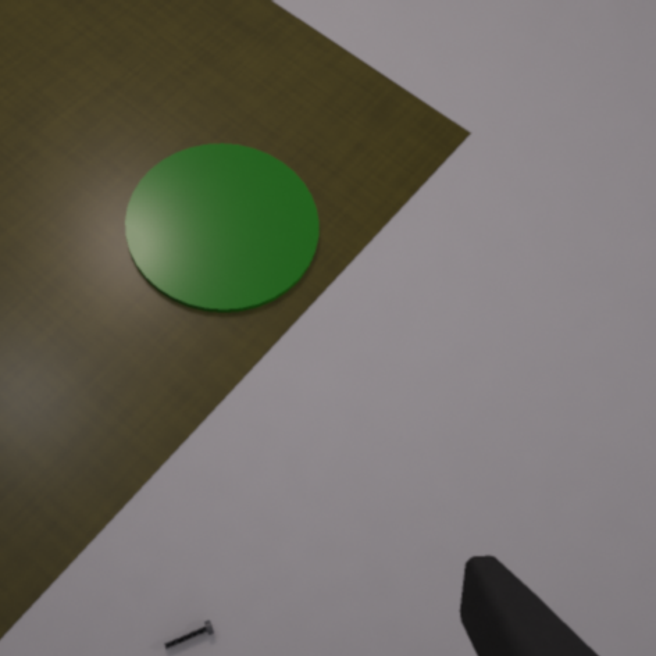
Before approaching the bolt at x=191, y=635, the arm must first move 16 mm left and 139 mm down.
Before approaching pixel x=27, y=184, the arm must first move 102 mm left and 19 mm up.
Before approaching pixel x=157, y=96, the arm must first move 36 mm left and 61 mm up.
With the gripper as reference, pixel x=395, y=457 sits to the right.
The coaster at x=221, y=228 sits 277 mm from the gripper's fingertips.
